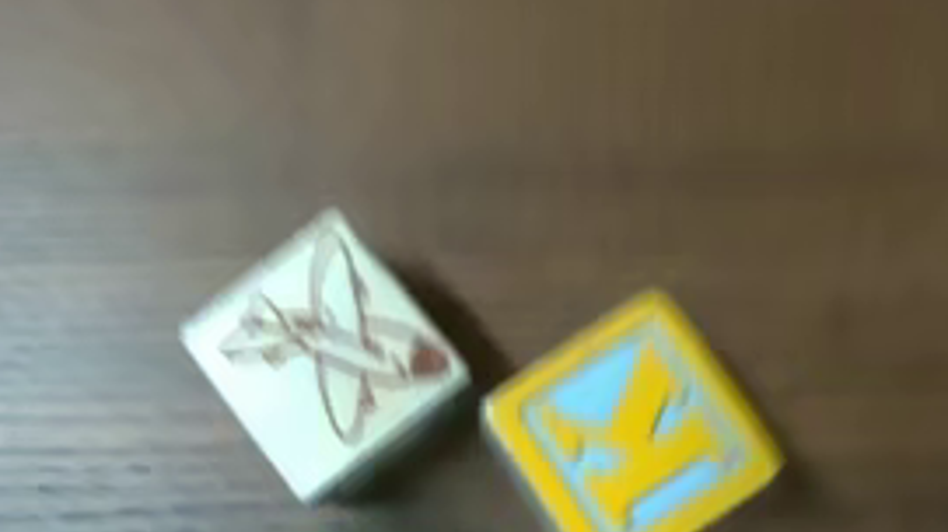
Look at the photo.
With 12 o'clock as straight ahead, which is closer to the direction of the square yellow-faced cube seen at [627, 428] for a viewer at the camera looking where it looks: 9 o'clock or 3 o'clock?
3 o'clock
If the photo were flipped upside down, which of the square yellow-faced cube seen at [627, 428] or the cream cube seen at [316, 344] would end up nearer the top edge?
the square yellow-faced cube
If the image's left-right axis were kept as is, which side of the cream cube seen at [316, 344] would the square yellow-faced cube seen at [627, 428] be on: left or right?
right
